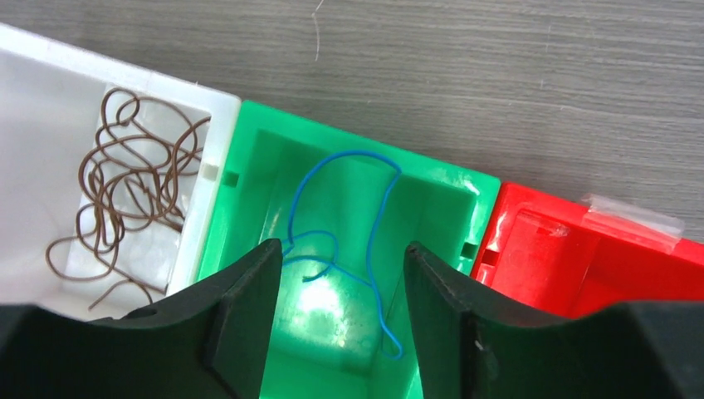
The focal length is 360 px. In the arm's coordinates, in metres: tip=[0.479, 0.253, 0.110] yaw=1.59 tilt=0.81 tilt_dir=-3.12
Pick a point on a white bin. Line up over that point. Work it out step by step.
White bin: pixel (42, 153)
Where the gripper would land: (343, 222)
Gap right in the image ~ -0.164 m
Gap up in the image ~ 0.043 m
Image right, in the arm's axes = (cos(yaw), sin(yaw)) = (cos(1.59), sin(1.59)) = (-0.019, 1.000)
Image up, in the arm's axes = (-sin(yaw), cos(yaw)) = (-1.000, -0.019)
Move = gap right * image right + gap up * image up = -0.164 * (-0.019, 1.000) + 0.043 * (-1.000, -0.019) = (-0.040, -0.165) m
Goal = tip + move = (0.479, 0.253) + (-0.040, -0.165) = (0.439, 0.088) m
Distance to move = sqrt((-0.040)**2 + (-0.165)**2) = 0.170 m
Lined up to begin with (within 0.02 m)? 0.170 >= 0.02, so no
